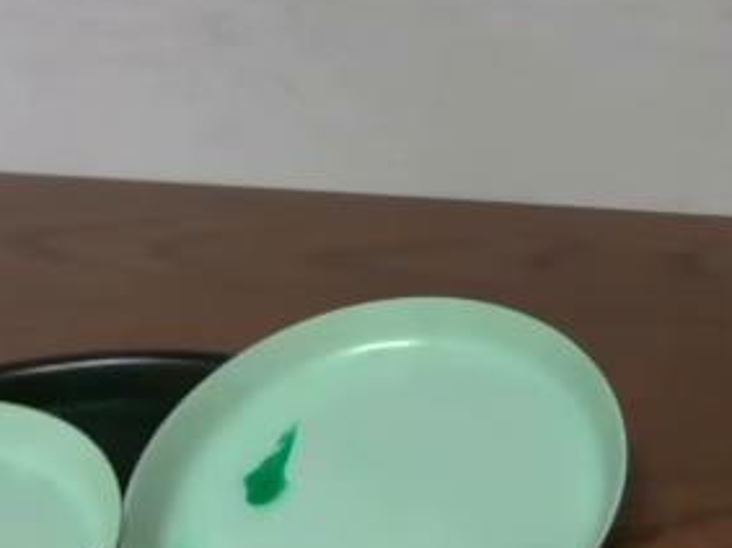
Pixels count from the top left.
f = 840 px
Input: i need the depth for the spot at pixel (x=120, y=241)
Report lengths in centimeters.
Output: 56.3 cm
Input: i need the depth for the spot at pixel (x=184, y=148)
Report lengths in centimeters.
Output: 63.1 cm
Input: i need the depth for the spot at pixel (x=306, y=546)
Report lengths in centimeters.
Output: 30.9 cm
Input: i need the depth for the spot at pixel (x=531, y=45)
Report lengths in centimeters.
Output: 53.7 cm
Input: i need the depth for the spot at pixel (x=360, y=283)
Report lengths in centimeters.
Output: 50.4 cm
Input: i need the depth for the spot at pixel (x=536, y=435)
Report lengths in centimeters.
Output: 31.3 cm
